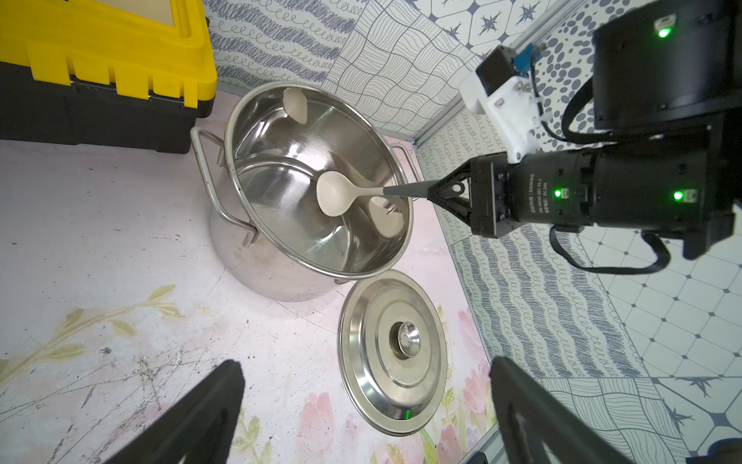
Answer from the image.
Compute the distance along the gripper's forward axis from the finger tips to the pot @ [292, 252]. In cm, please. Just the number. 15.2
Report the distance the lid @ [390, 331] lies ahead of the fingertips along the gripper's heading. In cm, please. Just the number. 28.5
How far ahead of the fingertips, along the approach axis, is the spoon, in cm? Just the number. 37.5
Is the tool tip left of the spoon? Return a boolean. False
